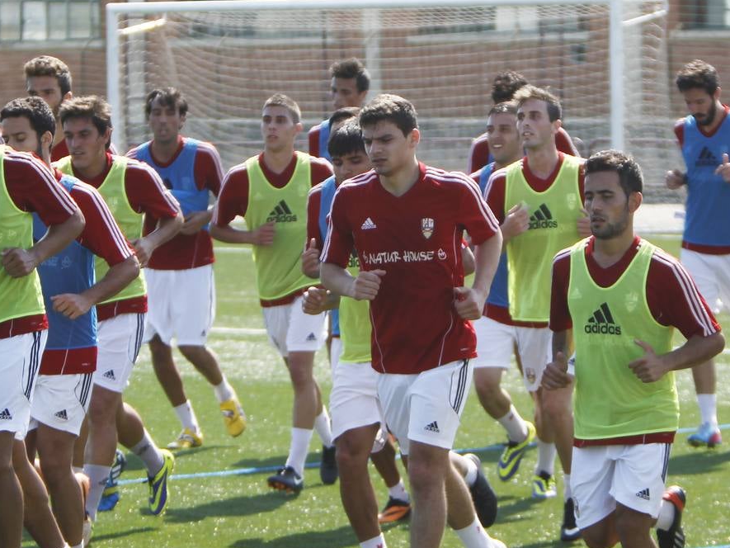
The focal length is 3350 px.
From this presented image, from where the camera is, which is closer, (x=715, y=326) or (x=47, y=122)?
(x=715, y=326)

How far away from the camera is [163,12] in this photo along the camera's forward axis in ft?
127

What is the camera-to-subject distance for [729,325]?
107ft

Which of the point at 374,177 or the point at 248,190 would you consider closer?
the point at 374,177

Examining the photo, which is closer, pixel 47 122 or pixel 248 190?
pixel 47 122

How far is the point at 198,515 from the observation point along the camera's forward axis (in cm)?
1789

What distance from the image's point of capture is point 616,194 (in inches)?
497

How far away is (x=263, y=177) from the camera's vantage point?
798 inches

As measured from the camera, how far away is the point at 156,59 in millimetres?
40145

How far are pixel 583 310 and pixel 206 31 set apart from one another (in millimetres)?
31668

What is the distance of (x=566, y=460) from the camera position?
17.2m

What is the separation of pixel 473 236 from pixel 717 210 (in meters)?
8.59

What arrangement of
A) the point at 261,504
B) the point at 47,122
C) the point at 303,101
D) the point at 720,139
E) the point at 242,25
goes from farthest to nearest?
the point at 303,101 > the point at 242,25 > the point at 720,139 > the point at 261,504 > the point at 47,122

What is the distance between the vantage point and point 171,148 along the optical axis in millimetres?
21130

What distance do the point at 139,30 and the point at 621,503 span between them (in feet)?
83.4

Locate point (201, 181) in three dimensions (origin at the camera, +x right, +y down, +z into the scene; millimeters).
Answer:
(-1029, -585, 21125)

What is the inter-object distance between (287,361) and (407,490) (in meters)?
1.31

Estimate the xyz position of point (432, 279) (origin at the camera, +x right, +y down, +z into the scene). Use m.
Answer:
(0.27, 0.02, 13.49)

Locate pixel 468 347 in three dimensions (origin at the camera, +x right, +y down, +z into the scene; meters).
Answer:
(0.42, 0.30, 13.66)

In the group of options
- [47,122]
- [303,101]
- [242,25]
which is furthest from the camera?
[303,101]

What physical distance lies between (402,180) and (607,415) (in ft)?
4.72

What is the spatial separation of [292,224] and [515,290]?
2468mm

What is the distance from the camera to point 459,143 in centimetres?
5113
